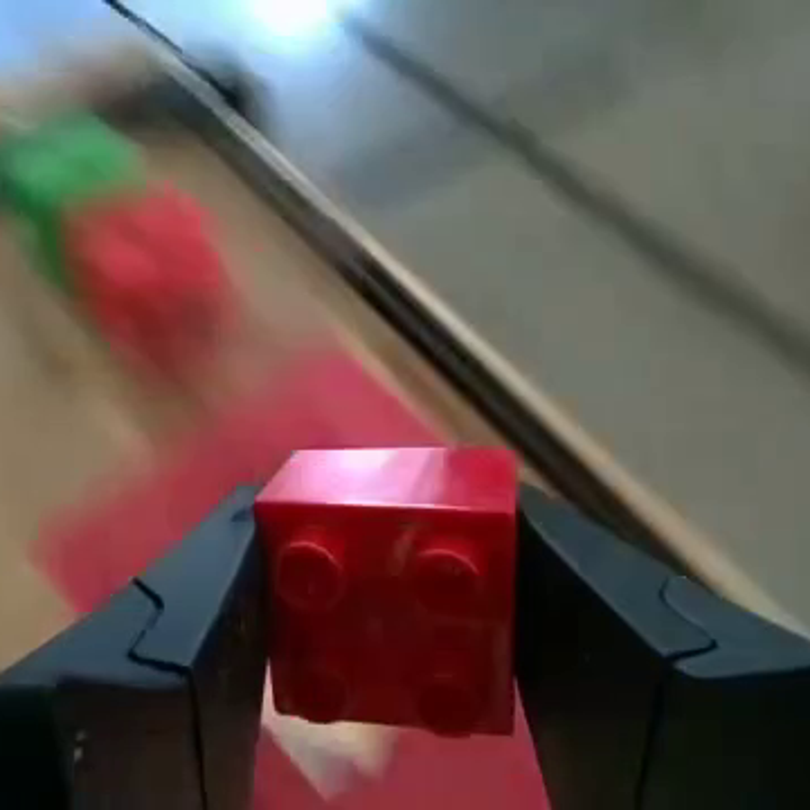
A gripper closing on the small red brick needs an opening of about 3 cm.
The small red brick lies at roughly 9 cm from the camera.
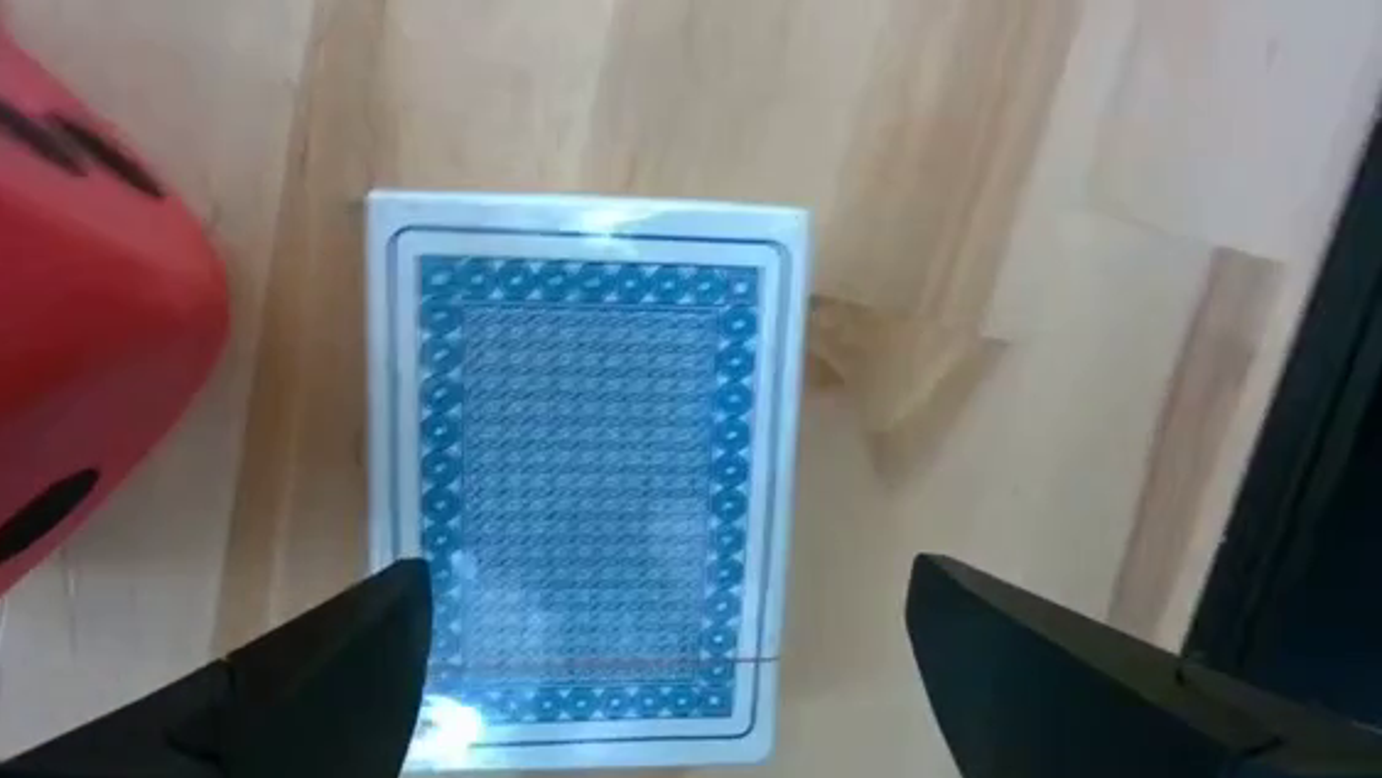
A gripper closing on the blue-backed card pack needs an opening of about 7 cm.
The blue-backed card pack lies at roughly 12 cm from the camera.
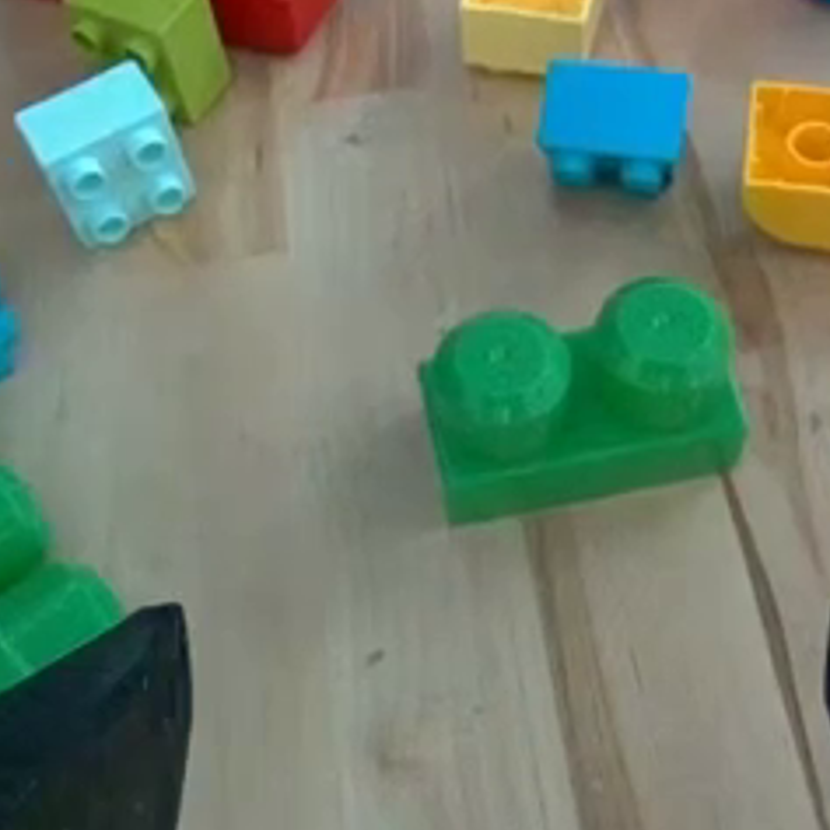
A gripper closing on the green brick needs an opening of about 4 cm.
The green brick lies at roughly 23 cm from the camera.
